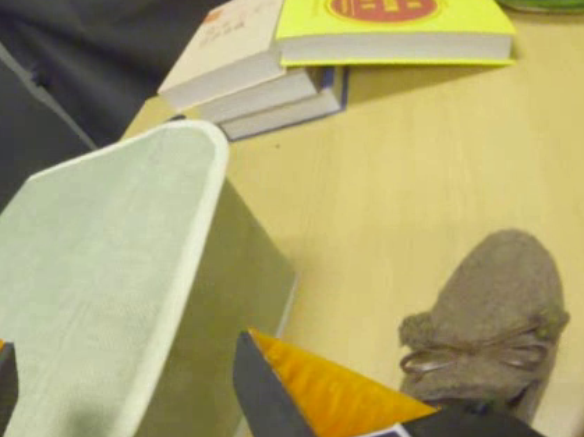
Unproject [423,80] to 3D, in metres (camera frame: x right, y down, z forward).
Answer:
(0.157, -0.165, 0.479)

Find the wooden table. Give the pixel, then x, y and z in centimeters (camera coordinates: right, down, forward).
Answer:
(464, 162), at (15.9, -5.0, 38.8)

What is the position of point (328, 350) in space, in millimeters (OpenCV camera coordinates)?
(33, 110, 330)

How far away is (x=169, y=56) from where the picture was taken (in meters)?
0.80

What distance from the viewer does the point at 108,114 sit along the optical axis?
0.95 meters

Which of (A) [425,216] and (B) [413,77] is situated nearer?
(A) [425,216]

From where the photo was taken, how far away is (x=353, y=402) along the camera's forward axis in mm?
112

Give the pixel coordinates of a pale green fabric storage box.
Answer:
(103, 302)

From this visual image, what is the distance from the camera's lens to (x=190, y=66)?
1.738 feet

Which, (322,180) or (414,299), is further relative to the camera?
(322,180)

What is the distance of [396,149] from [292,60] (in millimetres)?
157

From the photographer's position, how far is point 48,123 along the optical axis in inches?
37.31

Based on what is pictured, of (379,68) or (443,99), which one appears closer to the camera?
(443,99)

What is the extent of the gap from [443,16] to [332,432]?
1.608 feet

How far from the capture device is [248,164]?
538 millimetres

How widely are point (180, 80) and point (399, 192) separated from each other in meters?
0.30

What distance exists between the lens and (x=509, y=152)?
0.37 metres

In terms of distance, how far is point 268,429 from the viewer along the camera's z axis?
0.387ft

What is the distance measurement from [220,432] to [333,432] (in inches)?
8.29
